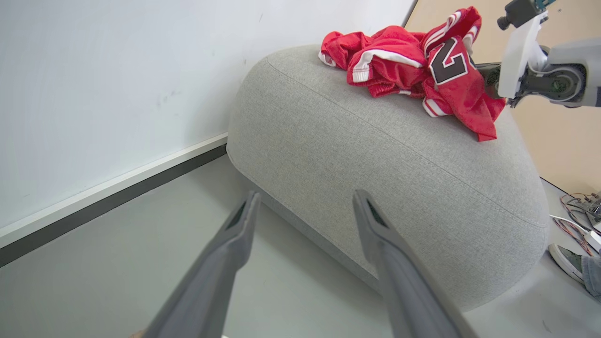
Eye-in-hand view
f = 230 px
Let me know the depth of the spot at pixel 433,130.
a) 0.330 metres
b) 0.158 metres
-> a
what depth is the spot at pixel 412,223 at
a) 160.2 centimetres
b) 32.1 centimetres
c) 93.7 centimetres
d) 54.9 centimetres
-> b
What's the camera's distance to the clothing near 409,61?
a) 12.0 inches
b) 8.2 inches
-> a
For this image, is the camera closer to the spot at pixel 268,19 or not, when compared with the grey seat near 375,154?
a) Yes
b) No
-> b
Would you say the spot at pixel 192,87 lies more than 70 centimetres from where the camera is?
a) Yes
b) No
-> b
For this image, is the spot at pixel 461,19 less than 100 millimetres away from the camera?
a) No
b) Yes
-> a
